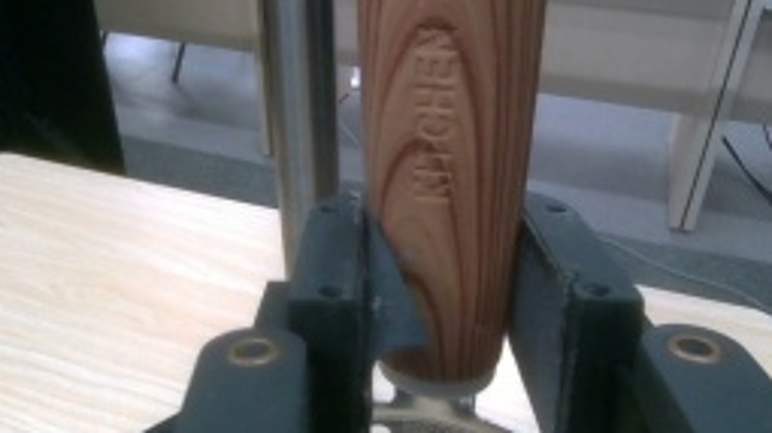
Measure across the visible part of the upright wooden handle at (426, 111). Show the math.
Actual size ≈ 2.3 cm
Endpoints: (362, 110), (531, 115)
Apparent size = √((531 − 362)² + (115 − 110)²) = 169 px
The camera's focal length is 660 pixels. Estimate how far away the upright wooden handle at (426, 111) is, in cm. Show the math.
Depth = focal length × actual size / apparent size = 660 × 2.3 / 169 = 9.0 cm
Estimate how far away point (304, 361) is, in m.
0.069
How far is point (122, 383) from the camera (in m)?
0.432
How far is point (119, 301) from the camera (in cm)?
49.3
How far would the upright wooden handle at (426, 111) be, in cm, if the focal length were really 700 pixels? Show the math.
Depth = focal length × actual size / apparent size = 700 × 2.3 / 169 = 9.5 cm
